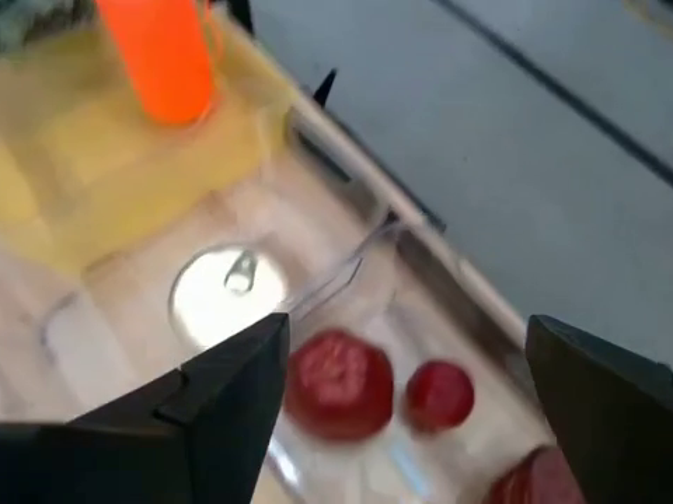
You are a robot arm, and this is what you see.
The red apple at 340,385 sideways from the fingers: how far?
Options: 2.6 cm right | 2.6 cm left
-> 2.6 cm left
The orange bottle sideways from the fingers: how far?
Options: 18.1 cm left | 18.1 cm right
-> 18.1 cm left
Give the vertical distance between the gripper's pointing direction and the orange bottle in the hand-mounted camera view.
Options: 9.7 cm up | 9.7 cm down
-> 9.7 cm up
Compute the distance along the gripper's forward axis from the finger tips to the orange bottle.
Options: 20.7 cm | 30.9 cm
-> 30.9 cm
How far must I push the gripper forward so the fingertips line up with the red apple at 340,385?
Options: 12.3 cm | 3.4 cm | 6.4 cm
-> 12.3 cm
